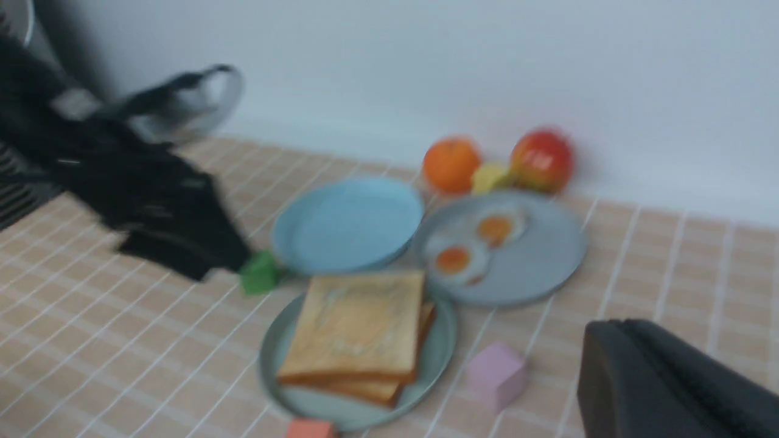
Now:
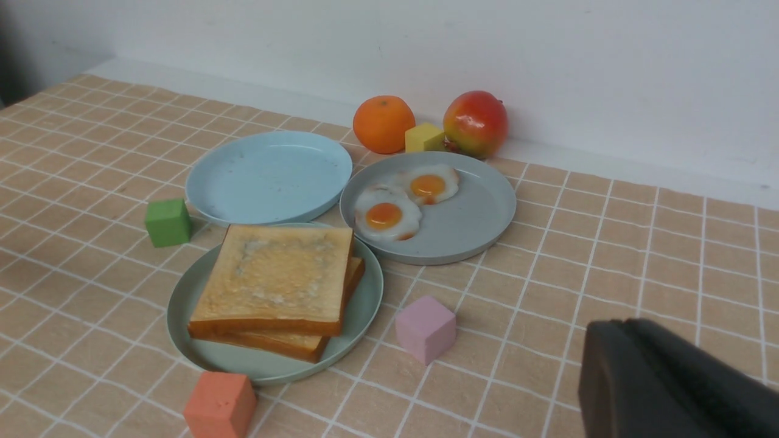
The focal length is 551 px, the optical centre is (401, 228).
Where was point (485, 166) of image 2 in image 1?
[552, 204]
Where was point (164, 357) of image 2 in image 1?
[255, 403]
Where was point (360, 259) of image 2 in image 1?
[432, 305]
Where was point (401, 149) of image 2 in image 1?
[470, 188]
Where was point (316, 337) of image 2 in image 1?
[392, 385]
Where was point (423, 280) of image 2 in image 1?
[493, 325]
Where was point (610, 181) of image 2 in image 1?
[681, 215]
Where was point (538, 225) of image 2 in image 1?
[607, 266]
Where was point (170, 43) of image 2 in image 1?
[251, 96]
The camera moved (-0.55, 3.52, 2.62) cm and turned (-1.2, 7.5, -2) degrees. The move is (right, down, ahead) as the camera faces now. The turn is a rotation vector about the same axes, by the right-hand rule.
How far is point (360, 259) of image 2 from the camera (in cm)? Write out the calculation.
Match in image 1: (432, 305)
Lens distortion: small
Without the rotation = (432, 305) rotated by (1.2, -7.5, 2) degrees = (357, 293)
Disparity in y = 293 - 259 = 34 px
Pixels from centre = 293 - 228 = 65 px
Depth = (focal length · move down - pixels from centre · move ahead) / disparity = (551 · 3.52 - 65 · 2.62) / 34 = (1939.52 - 170.3) / 34 = 1769.22 / 34 = 52.0 cm
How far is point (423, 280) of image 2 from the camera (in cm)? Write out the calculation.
Match in image 1: (493, 325)
Lens distortion: small
Without the rotation = (493, 325) rotated by (1.2, -7.5, 2) degrees = (417, 314)
Disparity in y = 314 - 280 = 34 px
Pixels from centre = 314 - 228 = 86 px
Depth = (focal length · move down - pixels from centre · move ahead) / disparity = (551 · 3.52 - 86 · 2.62) / 34 = (1939.52 - 225.32) / 34 = 1714.2 / 34 = 50.4 cm
